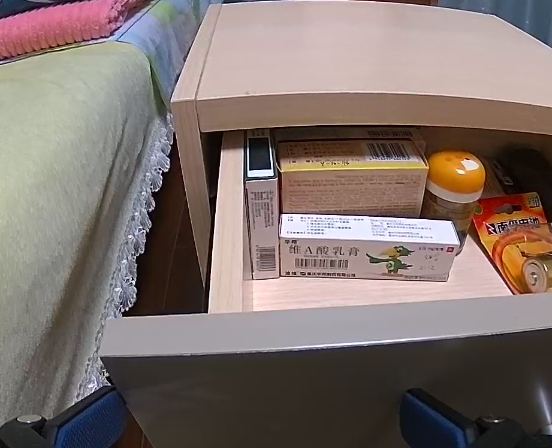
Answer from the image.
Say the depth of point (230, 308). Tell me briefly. Somewhere near 0.207 meters.
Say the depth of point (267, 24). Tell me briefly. Somewhere near 0.478 meters.
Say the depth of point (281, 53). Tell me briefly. Somewhere near 0.383 meters.
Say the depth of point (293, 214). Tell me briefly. Somewhere near 0.345 meters.
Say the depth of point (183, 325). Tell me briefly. Somewhere near 0.118 meters.
